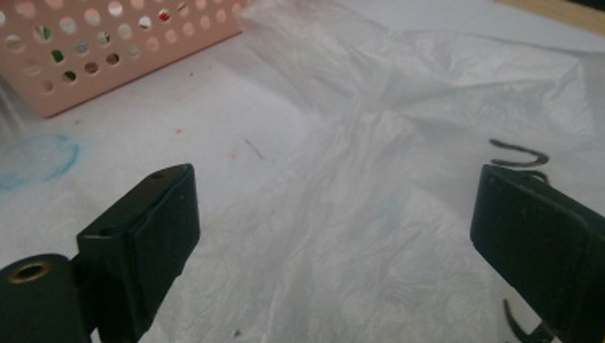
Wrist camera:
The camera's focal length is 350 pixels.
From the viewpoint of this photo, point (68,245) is 18 centimetres away.
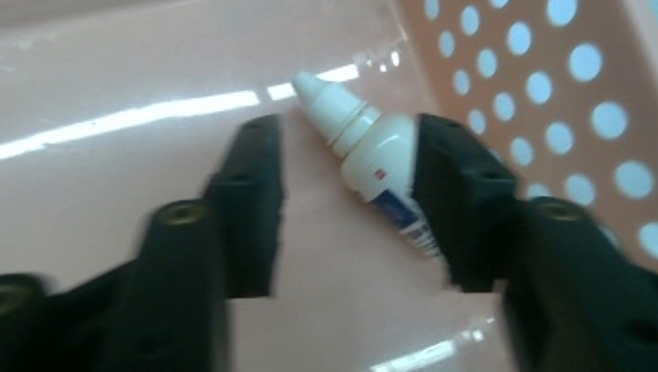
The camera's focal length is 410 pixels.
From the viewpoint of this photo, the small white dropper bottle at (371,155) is 14 centimetres away.
